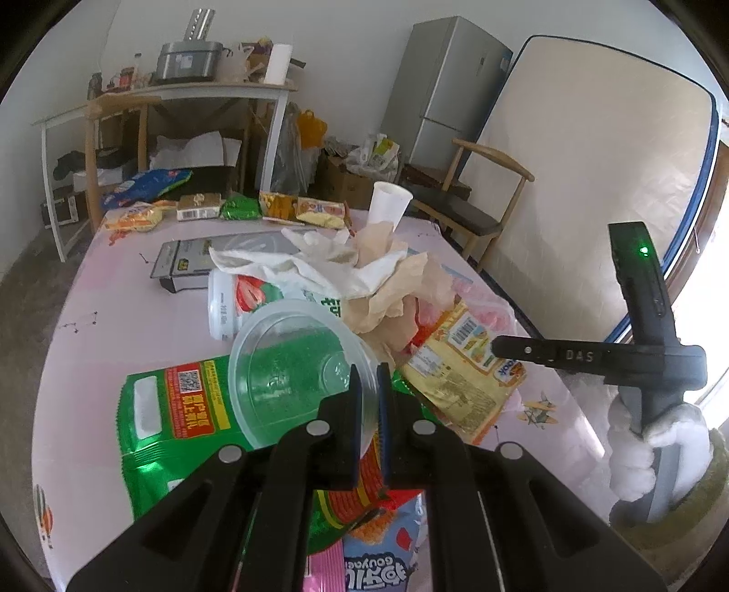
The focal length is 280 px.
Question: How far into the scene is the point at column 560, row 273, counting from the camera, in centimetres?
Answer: 115.3 cm

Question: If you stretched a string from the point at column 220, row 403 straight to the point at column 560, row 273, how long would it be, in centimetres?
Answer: 147.7 cm

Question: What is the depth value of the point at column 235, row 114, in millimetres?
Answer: 1333 mm

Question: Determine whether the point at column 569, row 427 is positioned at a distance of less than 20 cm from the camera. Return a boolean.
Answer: false

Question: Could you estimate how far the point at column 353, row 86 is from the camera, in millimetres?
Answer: 1657 mm

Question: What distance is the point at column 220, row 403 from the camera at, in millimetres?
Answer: 158 mm

